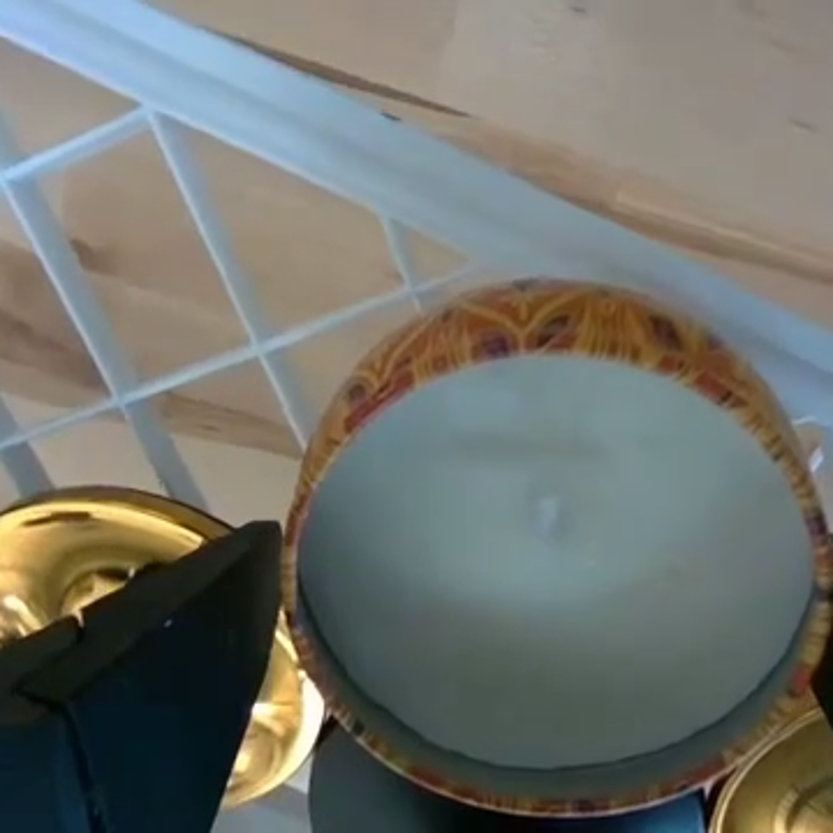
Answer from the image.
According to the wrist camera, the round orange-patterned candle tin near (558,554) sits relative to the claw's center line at 0.011 m up.
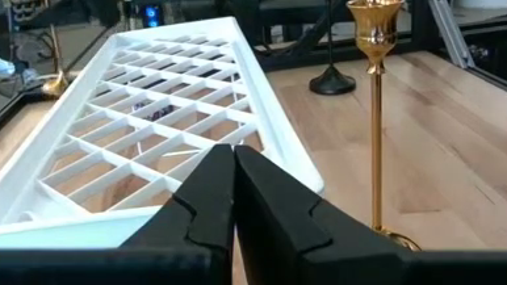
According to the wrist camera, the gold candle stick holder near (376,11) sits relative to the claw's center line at 0.014 m up.
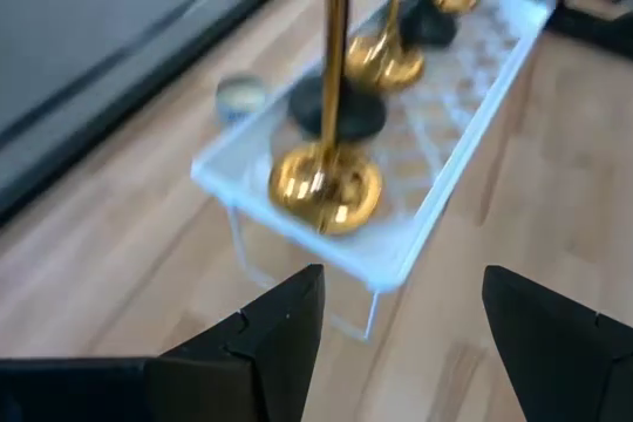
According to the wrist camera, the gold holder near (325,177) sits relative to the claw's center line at 0.001 m up.
